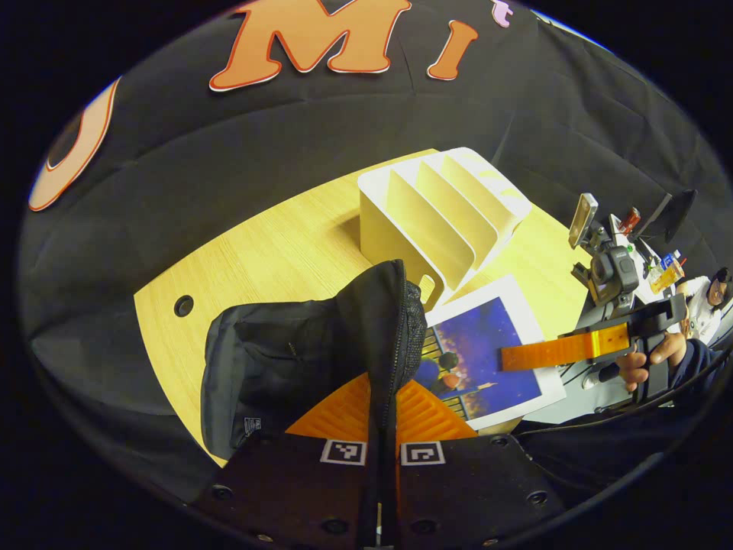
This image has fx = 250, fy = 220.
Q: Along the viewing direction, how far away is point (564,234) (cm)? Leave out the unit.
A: 57.8
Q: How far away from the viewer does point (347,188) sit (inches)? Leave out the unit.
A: 25.2
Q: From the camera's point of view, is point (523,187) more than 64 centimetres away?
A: Yes.
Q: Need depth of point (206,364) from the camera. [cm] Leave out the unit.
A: 28.0
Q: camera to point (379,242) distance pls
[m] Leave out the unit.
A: 0.418
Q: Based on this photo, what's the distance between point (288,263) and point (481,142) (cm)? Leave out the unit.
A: 101.6
